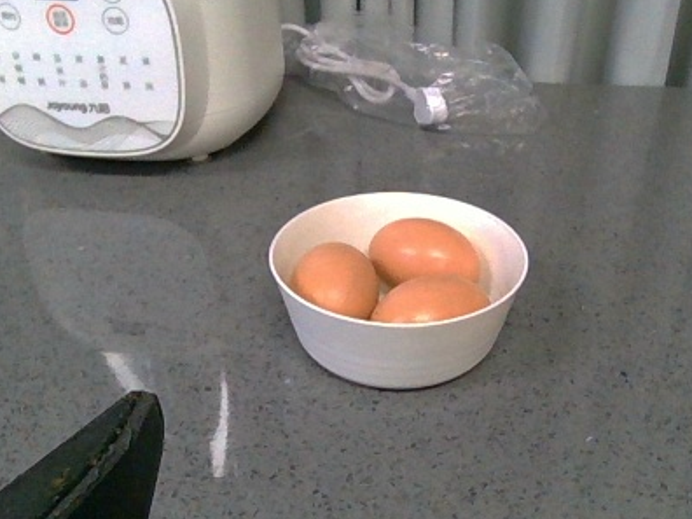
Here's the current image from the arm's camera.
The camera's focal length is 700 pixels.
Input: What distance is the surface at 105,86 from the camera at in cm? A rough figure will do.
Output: 46 centimeters
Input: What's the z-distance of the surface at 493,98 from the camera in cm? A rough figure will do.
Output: 58 centimeters
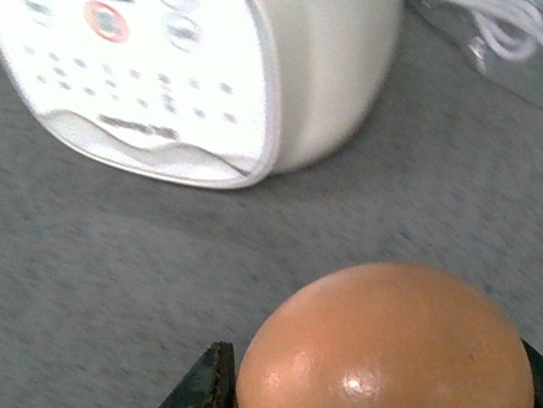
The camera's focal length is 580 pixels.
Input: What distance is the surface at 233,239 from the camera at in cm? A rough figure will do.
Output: 32 centimeters
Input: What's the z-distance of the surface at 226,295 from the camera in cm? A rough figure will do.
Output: 29 centimeters
